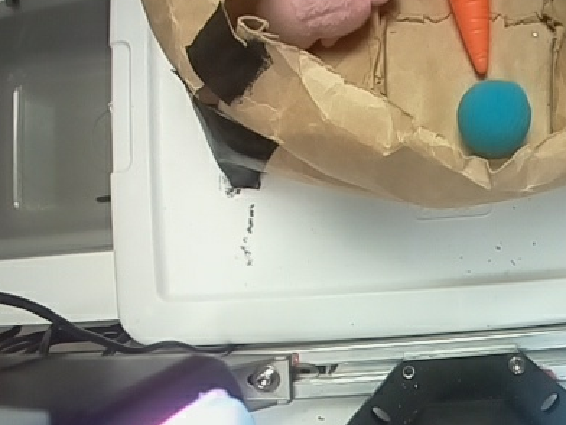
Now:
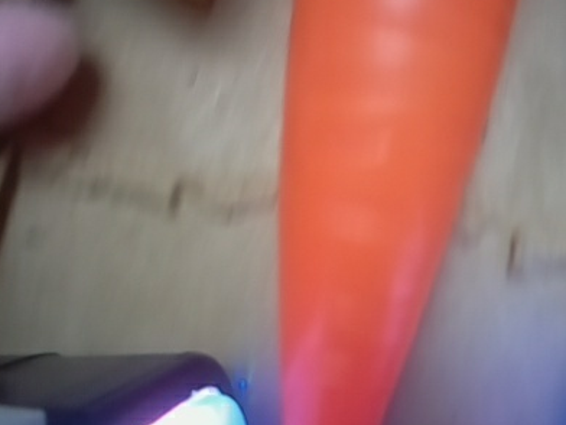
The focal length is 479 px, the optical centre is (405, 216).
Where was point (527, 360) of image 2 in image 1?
[512, 45]
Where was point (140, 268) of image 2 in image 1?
[418, 35]
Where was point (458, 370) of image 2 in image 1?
[495, 49]
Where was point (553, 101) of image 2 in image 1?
out of view
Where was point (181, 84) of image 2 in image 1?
out of view
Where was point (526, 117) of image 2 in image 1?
out of view
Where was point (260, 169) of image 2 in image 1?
[441, 10]
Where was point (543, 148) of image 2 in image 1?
out of view
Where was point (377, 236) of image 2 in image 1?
[473, 13]
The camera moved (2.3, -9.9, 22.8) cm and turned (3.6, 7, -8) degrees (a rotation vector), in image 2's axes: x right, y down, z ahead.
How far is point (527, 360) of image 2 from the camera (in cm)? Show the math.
Same point in image 1: (512, 45)
Lens distortion: small
With the camera's turn undone = (512, 45) rotated by (-3.6, -7, 8) degrees = (470, 93)
Disparity in y = 93 - 360 = -267 px
Pixels from centre = 93 - 216 = -123 px
Depth = (focal length * move down - pixels from centre * move ahead) / disparity = (479 * (-9.9) - (-123) * 22.8) / (-267) = (-4742.1 - (-2804.4)) / (-267) = -1937.7 / (-267) = 7.3 cm
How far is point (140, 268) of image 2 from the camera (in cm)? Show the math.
Same point in image 1: (418, 35)
Lens distortion: too large to triangulate
Estimated depth ≈ 6.5 cm
